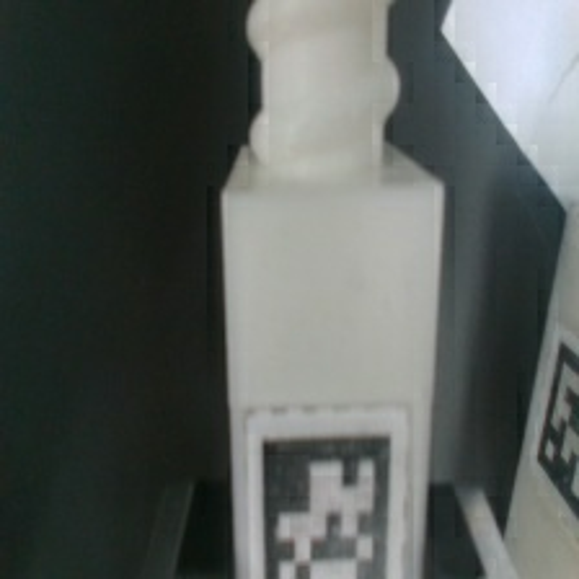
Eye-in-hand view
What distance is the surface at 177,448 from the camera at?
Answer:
around 11.1 cm
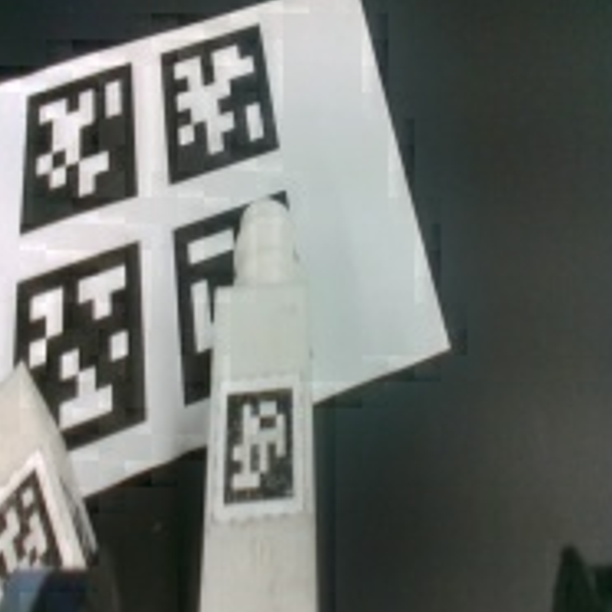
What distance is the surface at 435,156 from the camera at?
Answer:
around 22.1 cm
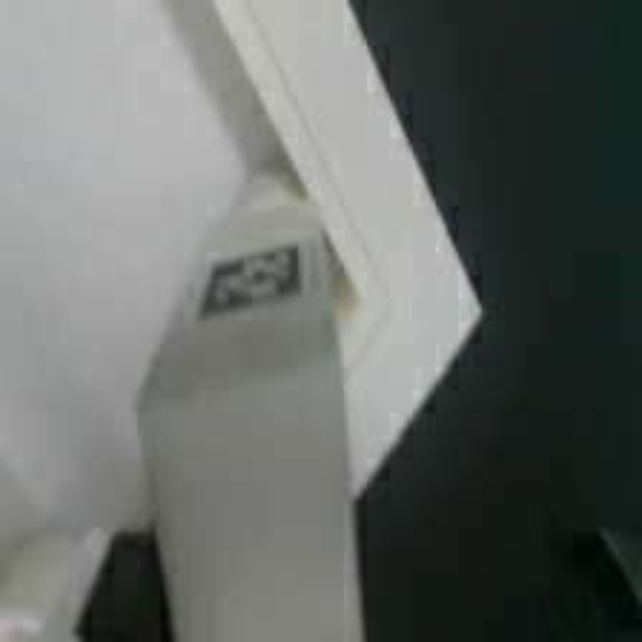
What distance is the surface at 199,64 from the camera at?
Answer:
around 14.5 cm
